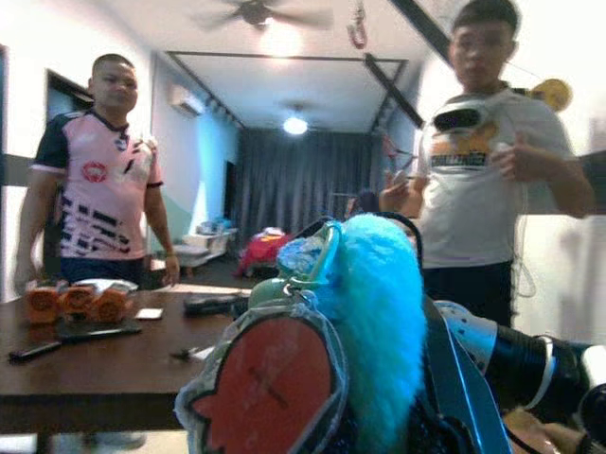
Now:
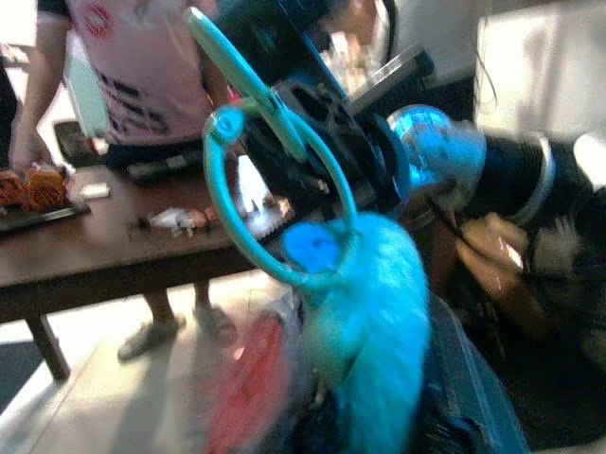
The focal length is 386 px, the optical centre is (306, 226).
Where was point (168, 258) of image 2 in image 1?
hidden
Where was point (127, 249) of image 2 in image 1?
[165, 378]
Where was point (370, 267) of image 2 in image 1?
moved
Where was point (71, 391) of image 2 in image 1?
out of view
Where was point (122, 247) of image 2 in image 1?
[161, 375]
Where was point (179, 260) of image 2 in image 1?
hidden
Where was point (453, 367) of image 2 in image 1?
on the gripper
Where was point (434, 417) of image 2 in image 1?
on the gripper
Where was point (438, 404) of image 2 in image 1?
on the gripper
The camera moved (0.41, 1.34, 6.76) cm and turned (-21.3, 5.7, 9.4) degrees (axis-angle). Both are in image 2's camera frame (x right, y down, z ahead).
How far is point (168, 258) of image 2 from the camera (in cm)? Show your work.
In image 1: hidden, so can't triangulate
Estimated depth ≈ 55.8 cm
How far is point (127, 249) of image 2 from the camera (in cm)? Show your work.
In image 1: (165, 378)
Lens distortion: small
With the camera's turn undone = (165, 378) rotated by (21.3, -5.7, -9.4) degrees = (148, 253)
Parallax in x = 148 − 127 = 21 px
Pixels from centre = 148 − 306 = -158 px
Depth = (focal length × move right − pixels from centre × move ahead) / parallax = (386 × 0.41 − (-158) × 6.76) / 21 = (158.26 − (-1068.08)) / 21 = 1226.34 / 21 = 58.4 cm
